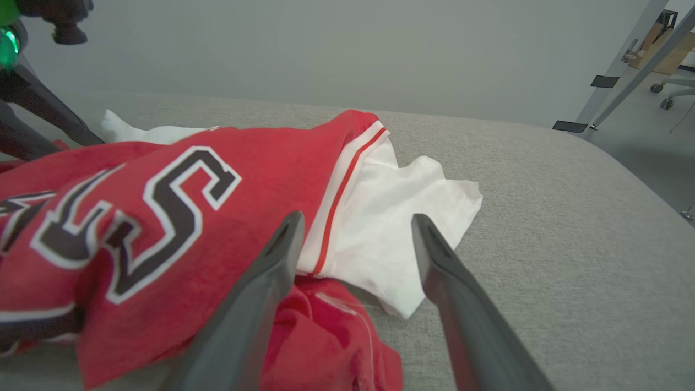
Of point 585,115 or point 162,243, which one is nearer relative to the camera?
point 162,243

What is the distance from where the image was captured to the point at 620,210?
0.745ft

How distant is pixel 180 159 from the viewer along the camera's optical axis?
96 mm

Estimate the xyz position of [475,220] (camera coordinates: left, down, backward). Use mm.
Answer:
(-93, 18, -196)

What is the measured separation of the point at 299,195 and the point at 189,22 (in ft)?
1.740

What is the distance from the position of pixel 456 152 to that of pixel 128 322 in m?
0.268

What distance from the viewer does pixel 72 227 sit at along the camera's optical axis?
2.99 inches

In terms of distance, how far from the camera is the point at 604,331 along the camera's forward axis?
0.141 metres

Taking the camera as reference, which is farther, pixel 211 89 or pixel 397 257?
pixel 211 89

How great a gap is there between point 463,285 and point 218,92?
2.018 ft

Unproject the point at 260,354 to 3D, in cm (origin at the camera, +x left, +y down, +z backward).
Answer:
(2.2, 4.0, -6.8)

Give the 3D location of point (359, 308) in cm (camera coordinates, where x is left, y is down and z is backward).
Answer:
(-0.5, 5.1, -12.2)

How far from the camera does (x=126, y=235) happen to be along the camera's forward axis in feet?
0.263

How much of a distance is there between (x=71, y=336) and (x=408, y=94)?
539 mm

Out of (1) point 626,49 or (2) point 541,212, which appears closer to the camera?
(2) point 541,212

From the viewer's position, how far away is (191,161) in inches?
3.86

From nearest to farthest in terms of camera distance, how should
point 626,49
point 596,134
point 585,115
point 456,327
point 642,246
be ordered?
point 456,327, point 642,246, point 626,49, point 585,115, point 596,134

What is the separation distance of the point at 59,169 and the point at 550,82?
25.68 inches

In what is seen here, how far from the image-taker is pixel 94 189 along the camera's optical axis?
0.272ft

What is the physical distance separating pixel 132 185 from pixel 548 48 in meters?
0.597

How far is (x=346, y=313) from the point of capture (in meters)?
0.109

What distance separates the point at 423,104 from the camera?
1.734ft

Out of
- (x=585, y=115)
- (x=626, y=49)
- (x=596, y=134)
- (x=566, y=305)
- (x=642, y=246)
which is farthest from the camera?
(x=596, y=134)
